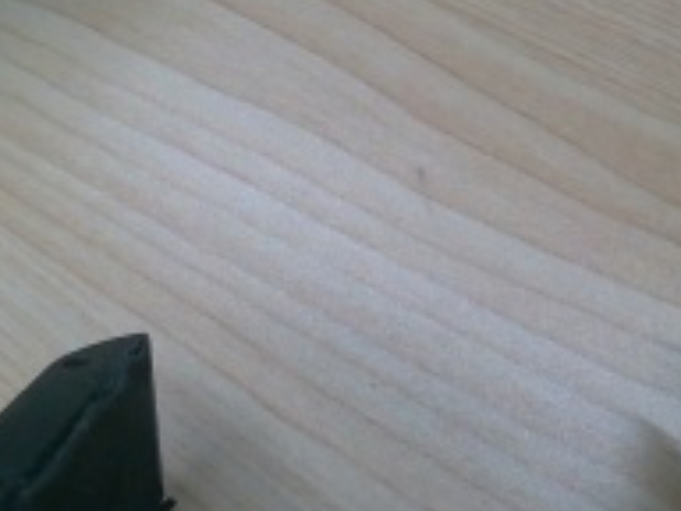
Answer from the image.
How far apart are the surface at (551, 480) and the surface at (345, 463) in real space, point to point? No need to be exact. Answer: approx 28mm
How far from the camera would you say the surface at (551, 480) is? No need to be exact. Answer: Approximately 102mm.
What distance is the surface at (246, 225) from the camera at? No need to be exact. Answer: Looks like 128mm.
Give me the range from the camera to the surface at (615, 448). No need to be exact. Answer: 104mm, roughly.
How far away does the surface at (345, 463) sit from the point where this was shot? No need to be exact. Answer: Its depth is about 105mm.
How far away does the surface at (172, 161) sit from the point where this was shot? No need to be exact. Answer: It's about 136mm away.
